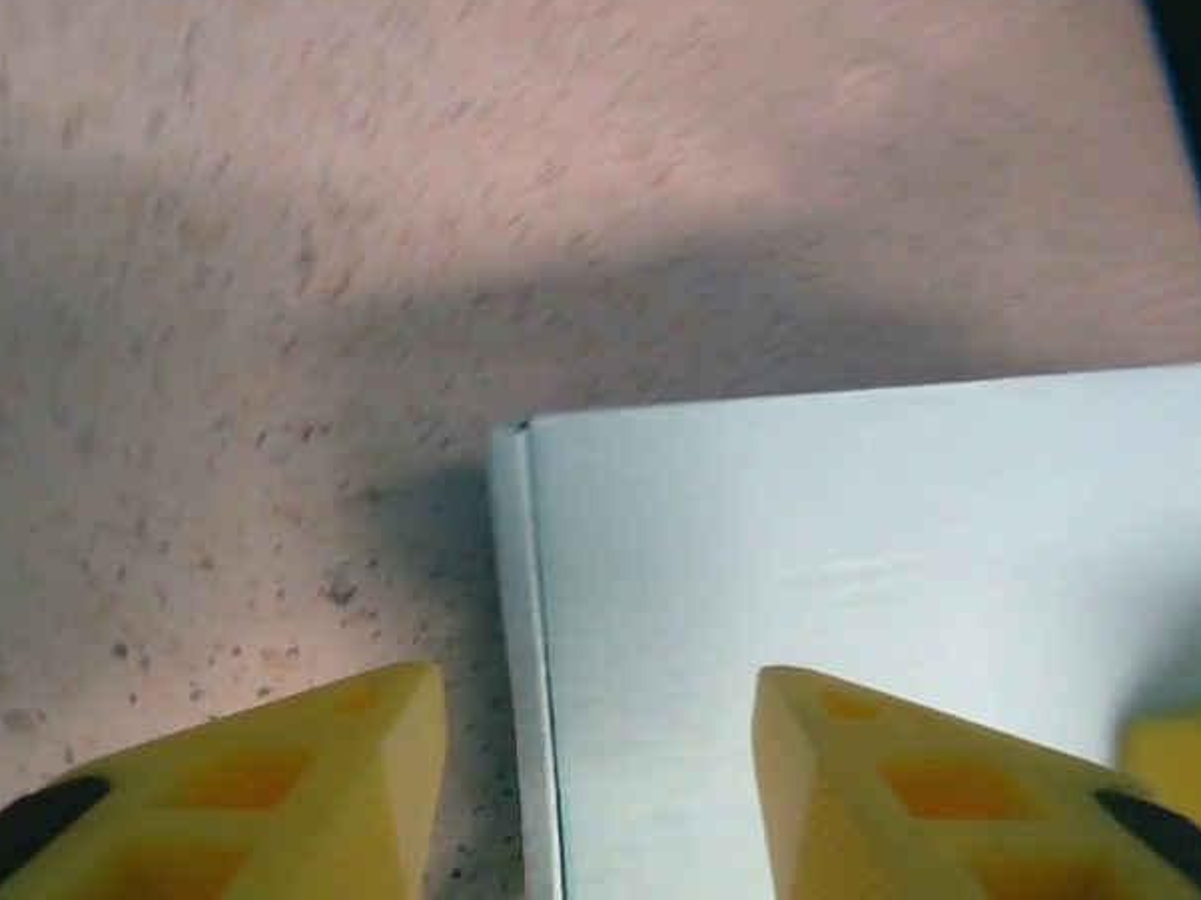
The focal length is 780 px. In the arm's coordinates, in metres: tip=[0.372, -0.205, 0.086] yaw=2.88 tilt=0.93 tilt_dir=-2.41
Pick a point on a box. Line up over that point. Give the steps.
Box: at (994, 551)
Spot straight below the gripper: (360, 672)
Offset right in the picture ≈ 0.090 m
Offset up in the picture ≈ 0.023 m
Picture right, in the arm's axes = (cos(yaw), sin(yaw)) = (cos(2.88), sin(2.88)) = (-0.966, 0.259)
Picture up, in the arm's axes = (-sin(yaw), cos(yaw)) = (-0.259, -0.966)
Move = offset right * picture right + offset up * picture up = 0.090 * (-0.966, 0.259) + 0.023 * (-0.259, -0.966) = (-0.093, 0.001) m
New position = tip + move = (0.372, -0.205) + (-0.093, 0.001) = (0.279, -0.204) m
Length of the move = sqrt((-0.093)^2 + 0.001^2) = 0.093 m
Lined up before the move (within 0.02 m)? 0.093 >= 0.02, so no
